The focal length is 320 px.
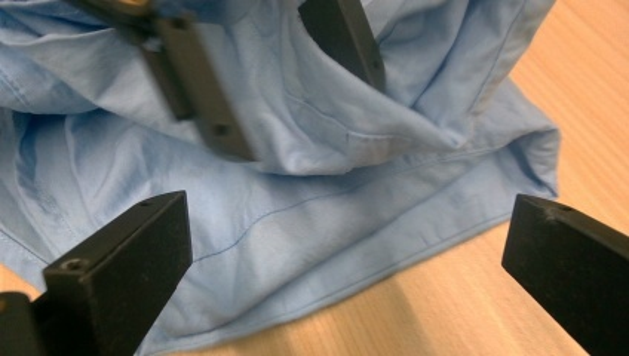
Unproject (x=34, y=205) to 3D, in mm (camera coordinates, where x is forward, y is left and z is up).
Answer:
(127, 111, -11)

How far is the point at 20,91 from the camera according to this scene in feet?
0.422

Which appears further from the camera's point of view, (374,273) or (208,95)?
(374,273)

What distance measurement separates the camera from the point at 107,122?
5.89 inches

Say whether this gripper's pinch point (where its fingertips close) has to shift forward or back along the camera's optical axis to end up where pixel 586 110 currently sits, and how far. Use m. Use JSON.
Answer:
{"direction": "forward", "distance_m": 0.052}

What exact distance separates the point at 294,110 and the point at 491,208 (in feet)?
0.272

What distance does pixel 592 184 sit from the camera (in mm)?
146

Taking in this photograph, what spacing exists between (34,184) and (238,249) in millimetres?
97

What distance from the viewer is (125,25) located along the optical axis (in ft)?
0.230

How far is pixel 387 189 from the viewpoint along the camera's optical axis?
12.4 cm

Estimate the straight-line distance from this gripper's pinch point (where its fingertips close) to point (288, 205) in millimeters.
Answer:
20

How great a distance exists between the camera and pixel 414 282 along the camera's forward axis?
4.56 inches

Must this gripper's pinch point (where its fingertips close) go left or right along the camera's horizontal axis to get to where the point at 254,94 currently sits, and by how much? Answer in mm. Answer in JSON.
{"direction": "left", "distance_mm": 31}

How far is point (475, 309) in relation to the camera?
122 millimetres

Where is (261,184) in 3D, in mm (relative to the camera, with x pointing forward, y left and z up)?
(125, 20, -3)

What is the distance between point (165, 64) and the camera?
0.073m

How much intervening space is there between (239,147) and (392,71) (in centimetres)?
4.9

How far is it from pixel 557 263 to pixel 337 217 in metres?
0.065

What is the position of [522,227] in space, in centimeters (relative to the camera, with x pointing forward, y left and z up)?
(7.8, -5.1, -1.2)

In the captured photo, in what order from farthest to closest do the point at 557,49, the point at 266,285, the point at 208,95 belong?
1. the point at 557,49
2. the point at 266,285
3. the point at 208,95

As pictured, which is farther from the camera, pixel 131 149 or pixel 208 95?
pixel 131 149

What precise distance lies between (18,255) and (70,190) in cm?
2.8

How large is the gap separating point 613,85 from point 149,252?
23.2 cm

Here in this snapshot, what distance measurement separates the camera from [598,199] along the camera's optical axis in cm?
14.3

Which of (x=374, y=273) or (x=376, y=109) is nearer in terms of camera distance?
(x=376, y=109)

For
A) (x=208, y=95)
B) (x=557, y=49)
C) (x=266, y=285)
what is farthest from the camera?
(x=557, y=49)

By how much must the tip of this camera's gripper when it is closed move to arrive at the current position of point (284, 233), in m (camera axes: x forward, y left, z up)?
(-0.001, 0.019, -0.013)
